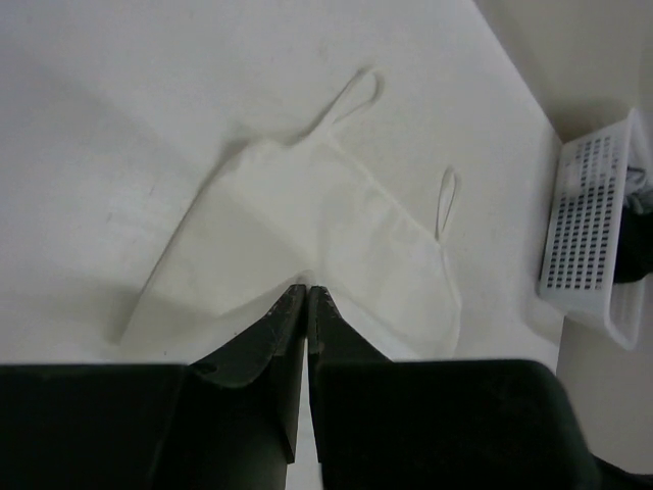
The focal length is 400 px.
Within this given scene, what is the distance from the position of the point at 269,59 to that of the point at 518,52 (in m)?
0.434

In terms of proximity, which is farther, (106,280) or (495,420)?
(106,280)

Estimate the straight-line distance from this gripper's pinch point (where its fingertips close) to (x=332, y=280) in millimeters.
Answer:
185

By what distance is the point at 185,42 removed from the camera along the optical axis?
244 mm

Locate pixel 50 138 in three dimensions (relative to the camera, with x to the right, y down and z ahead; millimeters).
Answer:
(-137, -57, 201)

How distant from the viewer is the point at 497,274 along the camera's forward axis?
540mm

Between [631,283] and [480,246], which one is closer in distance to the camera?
[480,246]

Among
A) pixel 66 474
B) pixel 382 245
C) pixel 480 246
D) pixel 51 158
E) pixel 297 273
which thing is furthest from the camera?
pixel 480 246

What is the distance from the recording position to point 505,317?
1.848ft

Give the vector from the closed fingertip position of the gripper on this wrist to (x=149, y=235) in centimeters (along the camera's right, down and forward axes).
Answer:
(-9.6, -2.6, 8.6)

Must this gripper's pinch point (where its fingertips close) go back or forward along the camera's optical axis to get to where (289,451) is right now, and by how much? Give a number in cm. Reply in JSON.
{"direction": "back", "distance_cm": 5.3}

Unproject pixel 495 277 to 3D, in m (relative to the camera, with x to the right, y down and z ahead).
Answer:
(0.240, 0.036, 0.538)

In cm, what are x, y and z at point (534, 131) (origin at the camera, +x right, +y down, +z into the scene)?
(33.3, -18.5, 61.1)

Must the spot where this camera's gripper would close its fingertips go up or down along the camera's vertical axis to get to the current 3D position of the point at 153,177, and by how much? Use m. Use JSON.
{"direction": "up", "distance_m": 0.060}

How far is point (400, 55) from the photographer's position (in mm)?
385

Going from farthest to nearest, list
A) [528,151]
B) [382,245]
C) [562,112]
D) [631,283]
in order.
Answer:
[631,283] → [562,112] → [528,151] → [382,245]

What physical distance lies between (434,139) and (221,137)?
253mm

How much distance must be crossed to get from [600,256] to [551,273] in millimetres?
74

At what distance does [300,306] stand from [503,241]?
0.491 metres

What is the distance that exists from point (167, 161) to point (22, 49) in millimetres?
84

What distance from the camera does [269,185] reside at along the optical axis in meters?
0.290

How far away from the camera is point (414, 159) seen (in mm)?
405

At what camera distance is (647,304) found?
0.698 m

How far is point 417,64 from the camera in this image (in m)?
0.403

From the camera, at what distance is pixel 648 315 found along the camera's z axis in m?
0.693

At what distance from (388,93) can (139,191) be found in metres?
0.250
